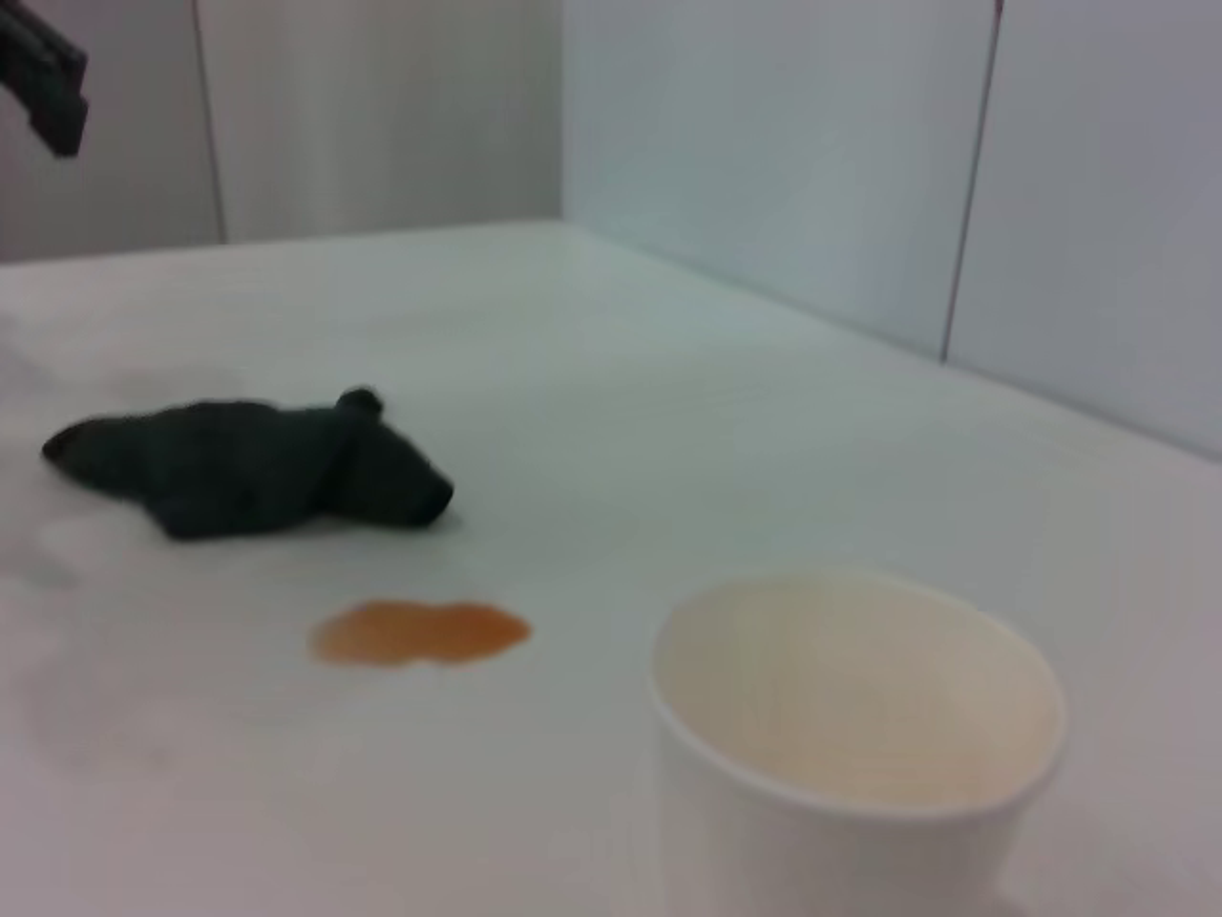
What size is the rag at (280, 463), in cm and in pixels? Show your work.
Physical size ≈ 13.5 cm
Edges: (63, 475), (425, 456)
Size in the image = sqrt((425 - 63)^2 + (475 - 456)^2) = 362 px
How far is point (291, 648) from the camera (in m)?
0.340
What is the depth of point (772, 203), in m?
0.690
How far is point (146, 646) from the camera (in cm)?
34.1
